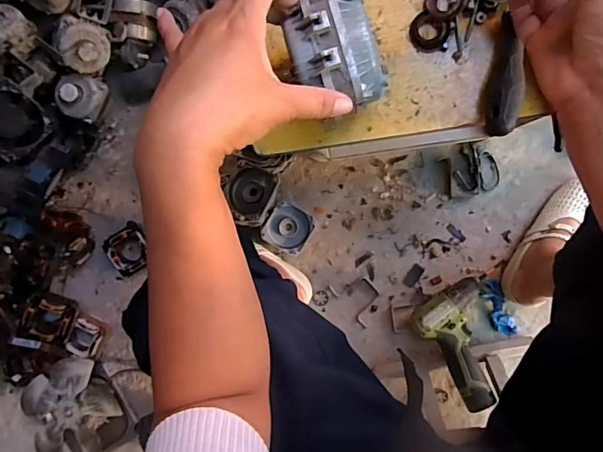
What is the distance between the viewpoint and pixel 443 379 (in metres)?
0.83

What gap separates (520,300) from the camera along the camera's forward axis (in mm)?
737

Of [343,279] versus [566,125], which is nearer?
[566,125]

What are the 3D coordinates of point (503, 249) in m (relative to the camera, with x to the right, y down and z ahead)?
(0.367, 0.043, 0.807)

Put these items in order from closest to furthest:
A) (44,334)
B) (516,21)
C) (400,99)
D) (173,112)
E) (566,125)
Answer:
(173,112)
(566,125)
(516,21)
(400,99)
(44,334)

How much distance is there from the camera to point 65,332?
0.85 meters

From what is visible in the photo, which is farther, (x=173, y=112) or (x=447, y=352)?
(x=447, y=352)

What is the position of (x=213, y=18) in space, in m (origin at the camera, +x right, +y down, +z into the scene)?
(-0.053, -0.127, 0.280)

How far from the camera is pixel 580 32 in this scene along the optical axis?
0.877 feet

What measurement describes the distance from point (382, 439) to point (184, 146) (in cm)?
37.3

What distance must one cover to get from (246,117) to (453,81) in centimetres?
21.3

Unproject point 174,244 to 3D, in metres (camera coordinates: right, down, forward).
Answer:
(-0.075, 0.011, 0.275)

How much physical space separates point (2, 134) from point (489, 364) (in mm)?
950

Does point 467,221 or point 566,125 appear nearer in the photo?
point 566,125

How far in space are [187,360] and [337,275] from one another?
566 mm

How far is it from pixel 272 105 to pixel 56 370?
79.5 centimetres

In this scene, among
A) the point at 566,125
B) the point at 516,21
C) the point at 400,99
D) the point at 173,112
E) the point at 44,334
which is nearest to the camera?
the point at 173,112

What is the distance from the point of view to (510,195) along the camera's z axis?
0.80 meters

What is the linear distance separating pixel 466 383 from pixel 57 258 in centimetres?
73.9

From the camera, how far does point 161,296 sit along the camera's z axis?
297mm

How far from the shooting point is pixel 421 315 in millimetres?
779

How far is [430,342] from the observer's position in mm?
813

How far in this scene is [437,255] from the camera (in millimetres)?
821
